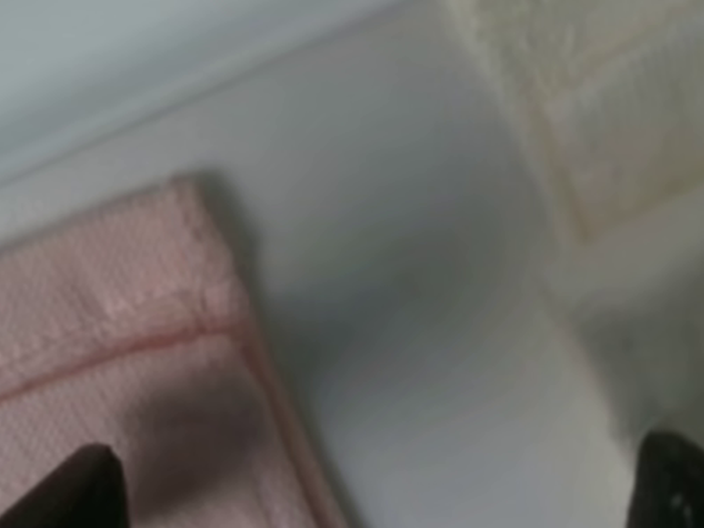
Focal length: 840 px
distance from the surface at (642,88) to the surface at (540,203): 2.1 centimetres
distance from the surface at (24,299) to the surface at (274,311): 3.5 centimetres
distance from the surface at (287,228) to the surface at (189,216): 1.4 centimetres
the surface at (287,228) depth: 12.2 centimetres
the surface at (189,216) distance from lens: 11.8 centimetres
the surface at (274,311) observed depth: 12.6 centimetres
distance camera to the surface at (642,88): 12.1 centimetres
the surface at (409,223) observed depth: 12.4 centimetres
